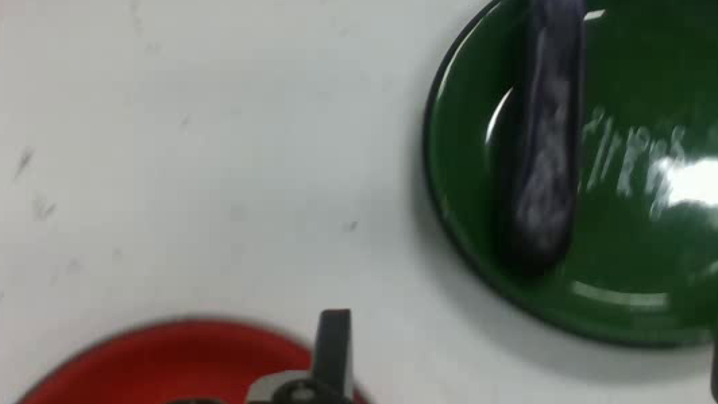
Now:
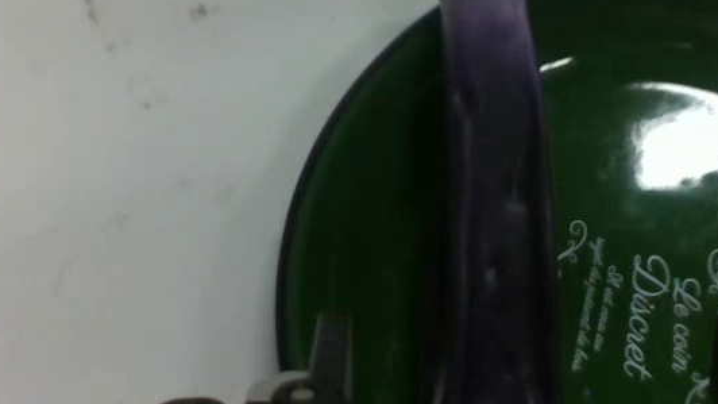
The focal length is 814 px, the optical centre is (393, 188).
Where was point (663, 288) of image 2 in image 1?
[644, 146]
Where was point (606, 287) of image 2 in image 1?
[611, 144]
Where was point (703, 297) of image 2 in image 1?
[668, 152]
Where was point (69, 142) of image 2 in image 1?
[295, 48]
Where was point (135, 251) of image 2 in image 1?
[333, 111]
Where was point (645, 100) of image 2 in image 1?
[649, 41]
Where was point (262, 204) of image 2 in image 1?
[411, 89]
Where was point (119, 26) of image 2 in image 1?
out of view
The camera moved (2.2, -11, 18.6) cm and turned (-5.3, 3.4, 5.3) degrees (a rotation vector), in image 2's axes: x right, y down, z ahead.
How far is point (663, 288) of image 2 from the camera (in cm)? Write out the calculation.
Match in image 1: (644, 146)
Lens distortion: small
Corrected for the turn = (644, 146) rotated by (5.3, -3.4, -5.3) degrees = (586, 51)
Shift in y = 51 - 288 = -237 px
Pixels from centre = 51 - 188 = -137 px
Depth = (focal length * move down - pixels from centre * move ahead) / shift = (814 * (-11) - (-137) * 18.6) / (-237) = (-8954 - (-2548.2)) / (-237) = -6405.8 / (-237) = 27.0 cm
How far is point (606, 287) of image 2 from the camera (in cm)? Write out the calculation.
Match in image 1: (611, 144)
Lens distortion: small
Corrected for the turn = (611, 144) rotated by (5.3, -3.4, -5.3) degrees = (554, 51)
Shift in y = 51 - 287 = -236 px
Pixels from centre = 51 - 188 = -137 px
Depth = (focal length * move down - pixels from centre * move ahead) / shift = (814 * (-11) - (-137) * 18.6) / (-236) = (-8954 - (-2548.2)) / (-236) = -6405.8 / (-236) = 27.1 cm
